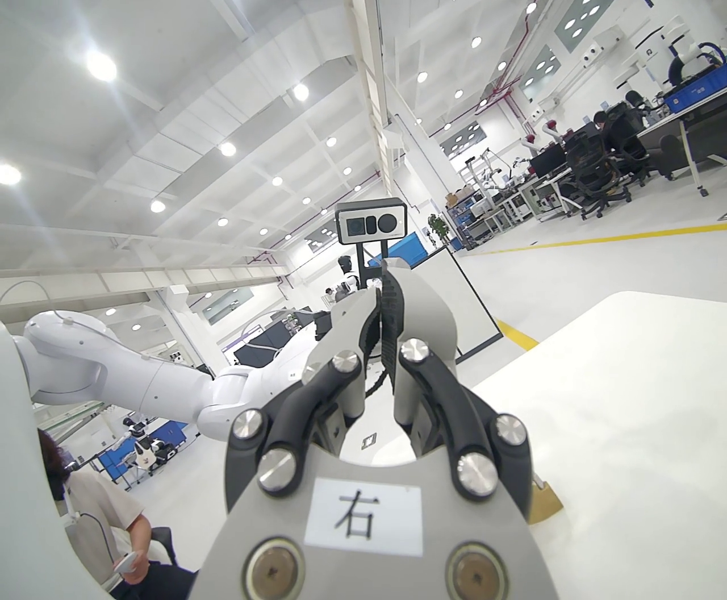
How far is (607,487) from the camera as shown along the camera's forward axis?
0.777 ft

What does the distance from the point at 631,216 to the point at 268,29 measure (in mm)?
4147

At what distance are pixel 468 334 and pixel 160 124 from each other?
3890 mm

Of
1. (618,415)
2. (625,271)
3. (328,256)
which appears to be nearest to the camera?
(618,415)

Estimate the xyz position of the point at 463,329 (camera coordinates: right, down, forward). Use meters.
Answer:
(0.796, 0.356, 2.209)

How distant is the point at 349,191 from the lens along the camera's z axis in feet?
22.312

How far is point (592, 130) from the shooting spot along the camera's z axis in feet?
10.539

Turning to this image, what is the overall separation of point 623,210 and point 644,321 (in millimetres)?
3514

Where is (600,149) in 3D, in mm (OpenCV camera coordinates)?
(2766, -1598, 3067)

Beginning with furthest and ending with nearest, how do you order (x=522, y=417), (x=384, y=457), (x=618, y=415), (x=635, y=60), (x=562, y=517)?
(x=635, y=60) → (x=384, y=457) → (x=522, y=417) → (x=618, y=415) → (x=562, y=517)

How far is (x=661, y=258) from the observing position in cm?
167.9

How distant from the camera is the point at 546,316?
6.688ft

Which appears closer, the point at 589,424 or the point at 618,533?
the point at 618,533

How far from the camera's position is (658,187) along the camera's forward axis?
2.678 meters

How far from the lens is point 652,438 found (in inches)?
9.66

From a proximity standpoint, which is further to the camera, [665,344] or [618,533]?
[665,344]

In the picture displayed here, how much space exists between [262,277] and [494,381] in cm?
701.3

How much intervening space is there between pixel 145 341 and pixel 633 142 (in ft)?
29.841

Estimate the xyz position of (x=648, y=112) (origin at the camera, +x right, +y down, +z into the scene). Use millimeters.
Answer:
(2913, -1772, 2538)

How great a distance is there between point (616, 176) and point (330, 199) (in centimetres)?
531.4

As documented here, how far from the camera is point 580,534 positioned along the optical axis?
8.53 inches

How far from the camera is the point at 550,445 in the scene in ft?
1.051

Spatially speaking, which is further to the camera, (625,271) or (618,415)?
(625,271)
